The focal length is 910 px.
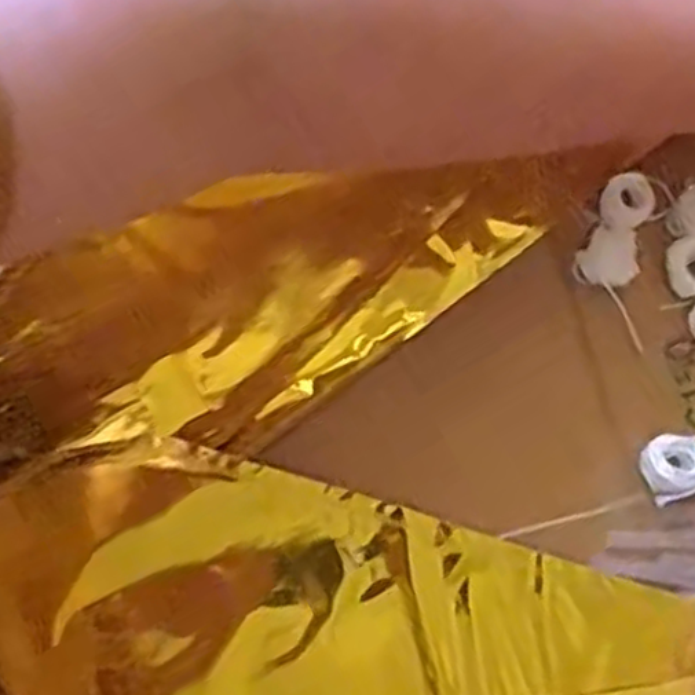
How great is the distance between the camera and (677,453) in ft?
1.084

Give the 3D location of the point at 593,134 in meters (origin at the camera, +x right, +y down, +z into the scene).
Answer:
(0.087, -0.076, 0.315)

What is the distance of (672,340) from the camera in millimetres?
347

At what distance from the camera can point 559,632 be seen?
0.333 meters

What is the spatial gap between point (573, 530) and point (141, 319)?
0.180 m

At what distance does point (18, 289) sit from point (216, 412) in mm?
90

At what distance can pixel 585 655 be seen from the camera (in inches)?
13.08

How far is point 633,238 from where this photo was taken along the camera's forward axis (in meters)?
0.343

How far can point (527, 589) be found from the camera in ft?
1.095

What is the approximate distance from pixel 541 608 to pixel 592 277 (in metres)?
0.124

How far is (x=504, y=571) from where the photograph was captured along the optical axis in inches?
13.15

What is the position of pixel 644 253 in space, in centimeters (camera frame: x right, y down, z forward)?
(11.4, -3.6, 34.5)

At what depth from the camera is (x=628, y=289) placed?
345 millimetres

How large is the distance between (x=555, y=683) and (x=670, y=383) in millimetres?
118

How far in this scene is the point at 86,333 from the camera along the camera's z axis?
34.7 centimetres

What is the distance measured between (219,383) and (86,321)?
57 mm

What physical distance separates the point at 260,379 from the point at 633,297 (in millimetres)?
146

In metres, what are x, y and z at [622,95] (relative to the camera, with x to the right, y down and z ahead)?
(0.095, -0.087, 0.305)
